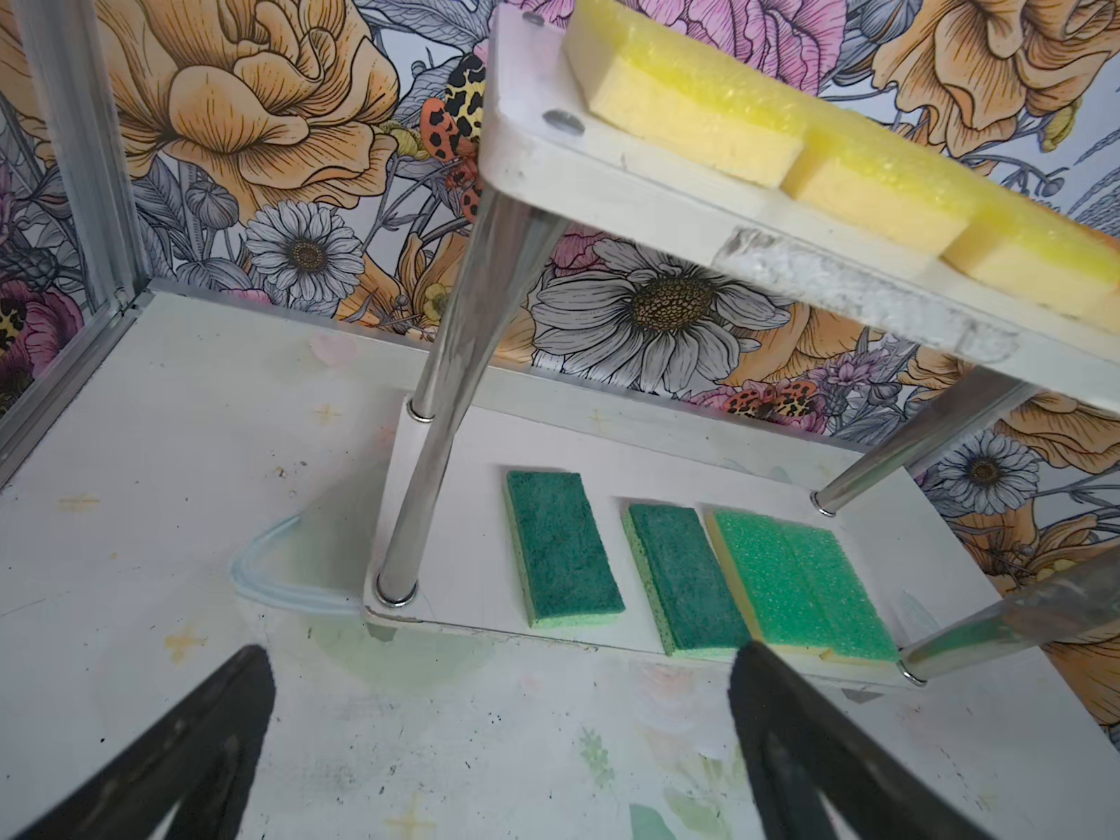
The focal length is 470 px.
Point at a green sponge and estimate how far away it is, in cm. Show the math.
Position in the image: (570, 593)
Edges: (551, 472), (577, 624)
Span in pixels = sqrt((577 - 551)^2 + (624 - 472)^2) = 154 px
Physical span: about 11.5 cm
Depth = focal length * physical span / span in pixels = 470 * 11.5 / 154 = 35.1 cm
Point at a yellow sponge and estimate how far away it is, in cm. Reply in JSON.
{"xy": [668, 89], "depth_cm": 13.8}
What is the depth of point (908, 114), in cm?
47.7
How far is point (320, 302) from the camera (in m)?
0.59
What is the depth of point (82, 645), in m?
0.30
